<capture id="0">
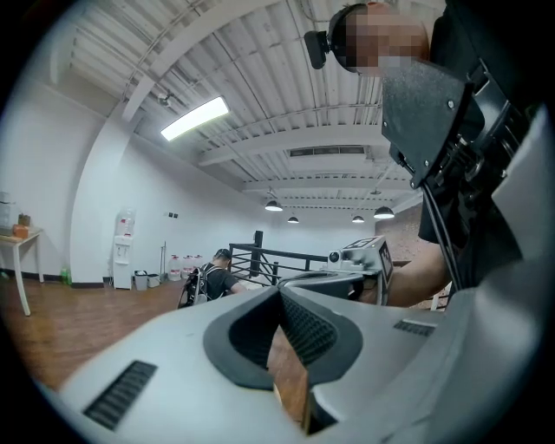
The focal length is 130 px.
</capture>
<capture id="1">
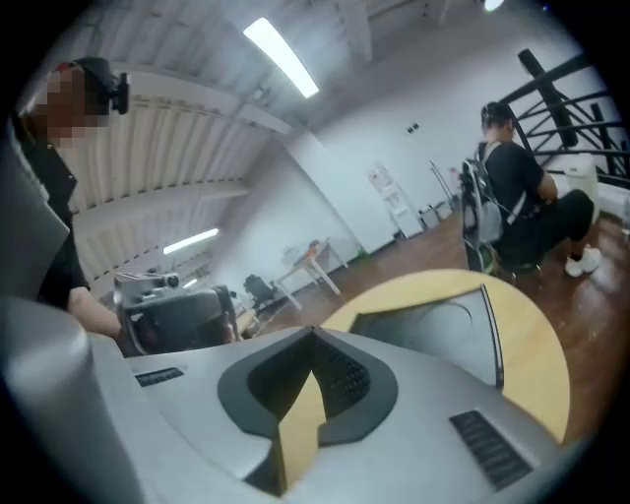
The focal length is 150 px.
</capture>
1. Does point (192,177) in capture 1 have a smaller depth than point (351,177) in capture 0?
yes
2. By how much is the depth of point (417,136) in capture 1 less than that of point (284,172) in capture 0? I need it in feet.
8.1 ft
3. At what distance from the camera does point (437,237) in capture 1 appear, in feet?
~8.4 ft
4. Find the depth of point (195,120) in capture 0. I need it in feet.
~6.4 ft
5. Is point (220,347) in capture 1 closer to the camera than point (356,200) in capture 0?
yes
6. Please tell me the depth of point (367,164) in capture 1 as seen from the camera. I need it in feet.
~10.7 ft
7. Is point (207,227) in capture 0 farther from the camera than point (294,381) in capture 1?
yes
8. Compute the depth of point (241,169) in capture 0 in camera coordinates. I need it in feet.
~16.9 ft
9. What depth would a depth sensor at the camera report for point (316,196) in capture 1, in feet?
~13.4 ft
